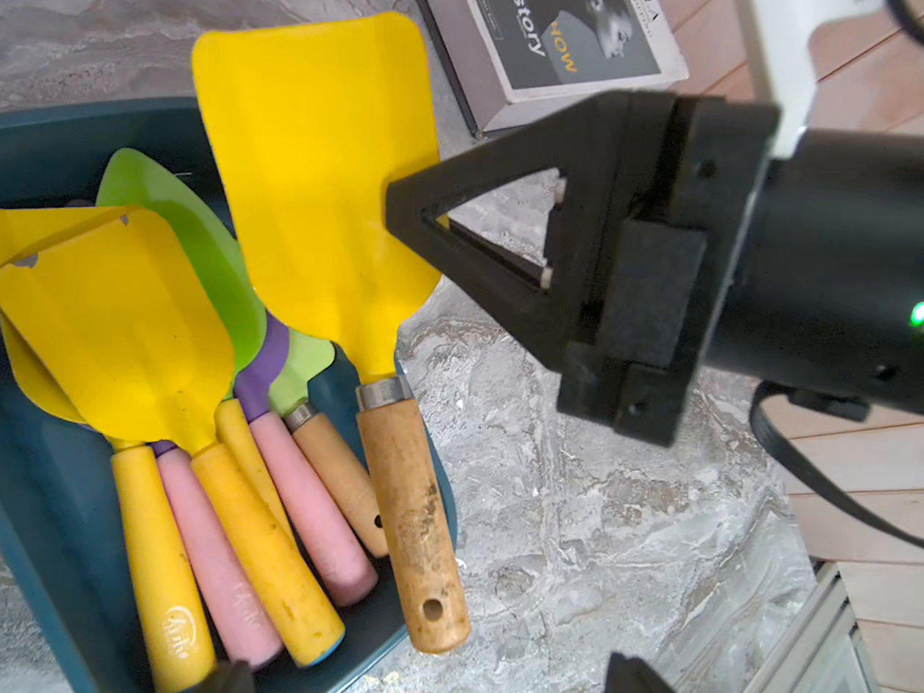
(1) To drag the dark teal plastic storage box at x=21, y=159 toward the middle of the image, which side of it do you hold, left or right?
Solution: Right.
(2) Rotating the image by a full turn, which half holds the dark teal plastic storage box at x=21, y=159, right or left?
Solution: Left.
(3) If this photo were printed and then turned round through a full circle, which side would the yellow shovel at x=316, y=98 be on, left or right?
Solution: Left.
